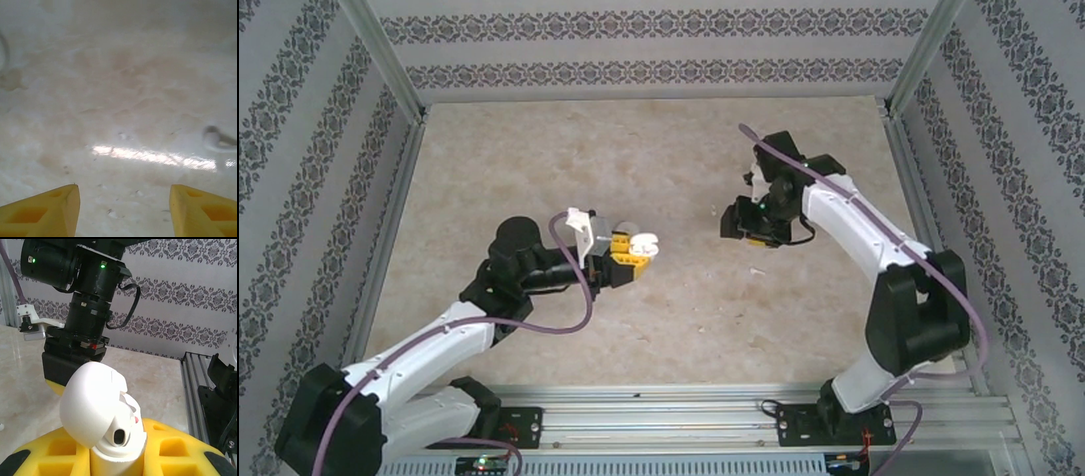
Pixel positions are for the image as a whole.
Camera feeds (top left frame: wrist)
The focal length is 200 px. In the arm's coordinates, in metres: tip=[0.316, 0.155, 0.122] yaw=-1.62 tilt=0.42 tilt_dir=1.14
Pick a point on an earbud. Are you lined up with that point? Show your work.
Earbud: at (211, 141)
Where the gripper would land: (167, 126)
Offset right in the image ≈ 0.043 m
Offset up in the image ≈ -0.010 m
Image right, in the arm's axes = (cos(yaw), sin(yaw)) = (cos(-1.62), sin(-1.62)) = (-0.049, -0.999)
Image up, in the arm's axes = (-sin(yaw), cos(yaw)) = (0.999, -0.049)
Move = offset right × image right + offset up × image up = 0.043 × (-0.049, -0.999) + (-0.010) × (0.999, -0.049) = (-0.012, -0.042) m
Target = tip + move = (0.316, 0.155) + (-0.012, -0.042) = (0.304, 0.113) m
Distance to move = √((-0.012)² + (-0.042)²) = 0.044 m
Lined up (within 0.02 m)? 0.044 ≥ 0.02, so no
